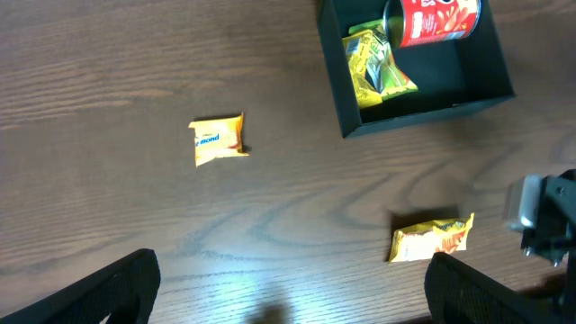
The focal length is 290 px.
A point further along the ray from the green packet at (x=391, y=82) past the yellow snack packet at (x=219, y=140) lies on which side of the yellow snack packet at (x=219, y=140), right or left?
left

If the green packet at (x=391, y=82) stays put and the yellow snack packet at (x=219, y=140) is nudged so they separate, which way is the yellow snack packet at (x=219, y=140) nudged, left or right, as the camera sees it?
left

